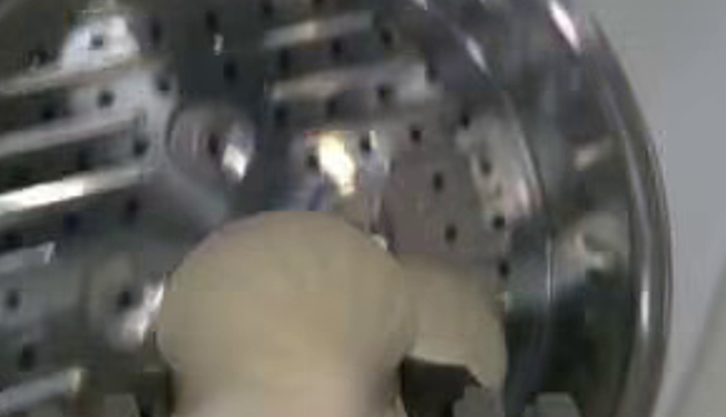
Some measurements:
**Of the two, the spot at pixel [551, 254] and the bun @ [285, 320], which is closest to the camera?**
bun @ [285, 320]

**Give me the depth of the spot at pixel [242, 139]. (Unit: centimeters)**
35.3

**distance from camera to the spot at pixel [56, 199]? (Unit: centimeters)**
32.5

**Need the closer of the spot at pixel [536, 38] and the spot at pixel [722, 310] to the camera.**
spot at pixel [536, 38]

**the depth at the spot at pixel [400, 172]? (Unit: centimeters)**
37.6

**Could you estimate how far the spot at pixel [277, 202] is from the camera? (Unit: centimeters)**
35.5

